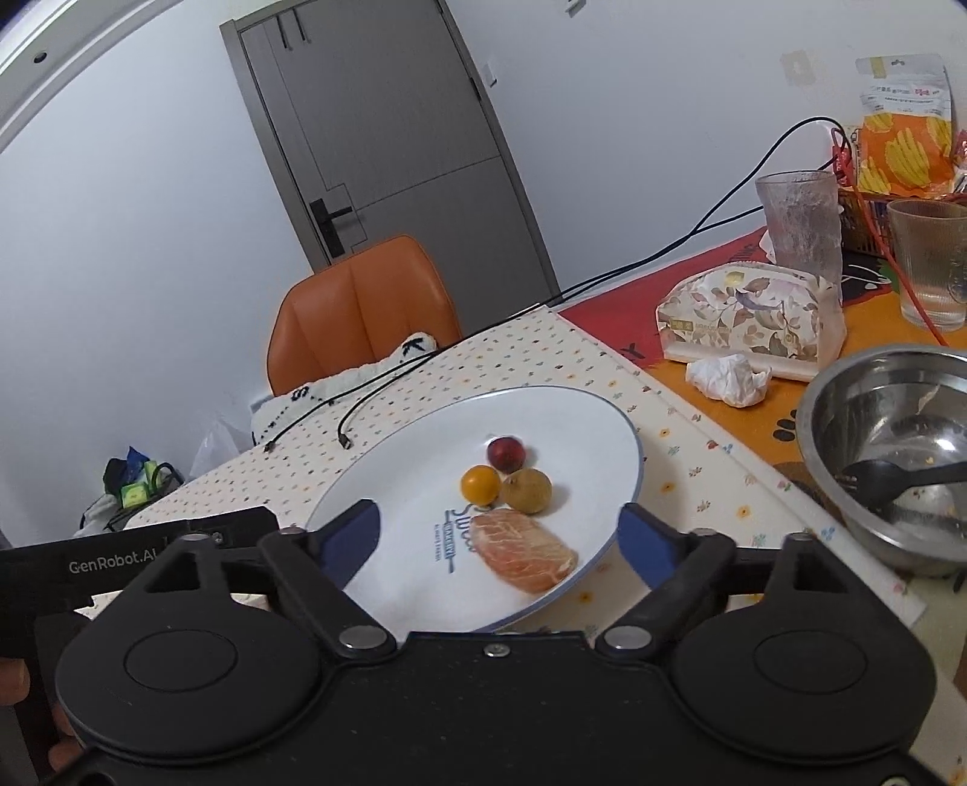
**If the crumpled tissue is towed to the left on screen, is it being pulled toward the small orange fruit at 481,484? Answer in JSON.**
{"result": "yes"}

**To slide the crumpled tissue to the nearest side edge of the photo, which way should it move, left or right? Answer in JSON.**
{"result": "right"}

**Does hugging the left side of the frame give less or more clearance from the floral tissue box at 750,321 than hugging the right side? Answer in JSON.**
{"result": "more"}

